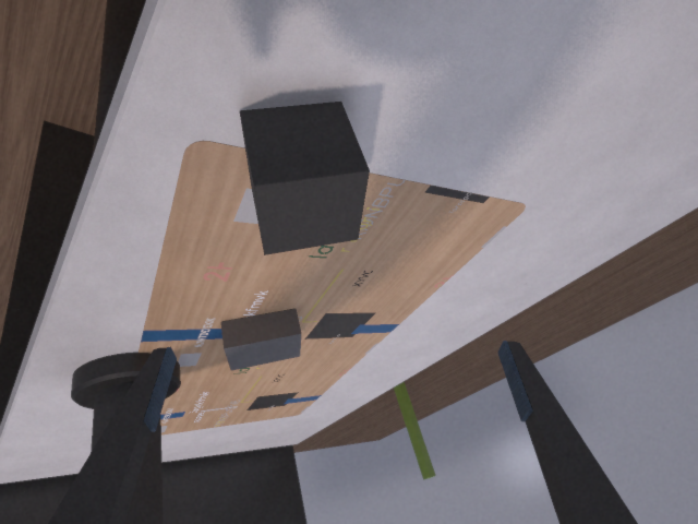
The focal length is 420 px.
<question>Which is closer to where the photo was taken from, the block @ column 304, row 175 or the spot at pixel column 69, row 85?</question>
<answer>the block @ column 304, row 175</answer>
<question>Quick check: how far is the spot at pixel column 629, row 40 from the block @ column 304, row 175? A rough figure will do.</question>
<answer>196 mm</answer>
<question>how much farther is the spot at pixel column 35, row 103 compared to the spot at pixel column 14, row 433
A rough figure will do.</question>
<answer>512 mm</answer>
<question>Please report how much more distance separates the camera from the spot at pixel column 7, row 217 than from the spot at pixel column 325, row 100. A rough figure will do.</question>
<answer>989 mm</answer>
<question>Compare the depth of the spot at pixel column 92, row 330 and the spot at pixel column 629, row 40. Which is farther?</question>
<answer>the spot at pixel column 92, row 330</answer>
